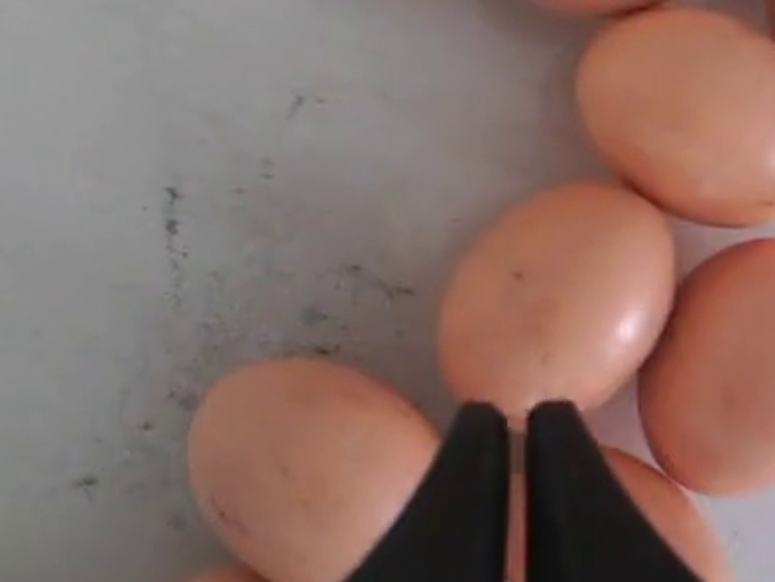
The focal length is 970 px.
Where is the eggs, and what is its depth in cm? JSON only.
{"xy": [555, 297], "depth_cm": 18.9}
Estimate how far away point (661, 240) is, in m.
0.205
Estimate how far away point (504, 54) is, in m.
0.236
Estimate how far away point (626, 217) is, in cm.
20.0
